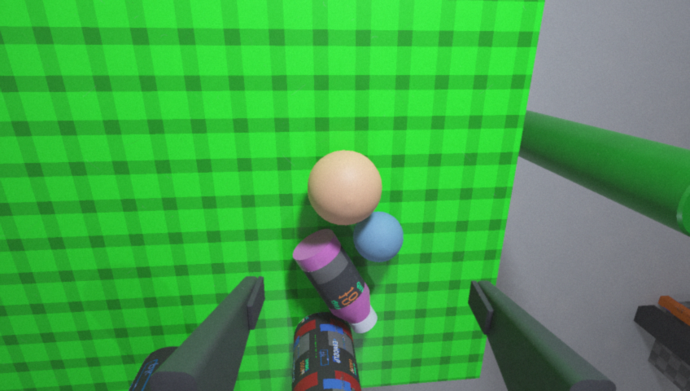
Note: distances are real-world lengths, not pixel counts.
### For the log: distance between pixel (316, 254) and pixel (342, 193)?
7.3 cm

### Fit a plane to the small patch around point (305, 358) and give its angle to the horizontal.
90 degrees

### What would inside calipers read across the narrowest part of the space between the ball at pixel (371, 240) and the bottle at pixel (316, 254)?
1.1 cm

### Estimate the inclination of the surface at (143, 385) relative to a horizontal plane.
90 degrees

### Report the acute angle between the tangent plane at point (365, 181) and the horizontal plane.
39 degrees

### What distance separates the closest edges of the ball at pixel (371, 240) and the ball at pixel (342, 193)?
0.8 cm

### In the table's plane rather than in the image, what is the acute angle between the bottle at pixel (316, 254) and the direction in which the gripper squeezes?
60 degrees

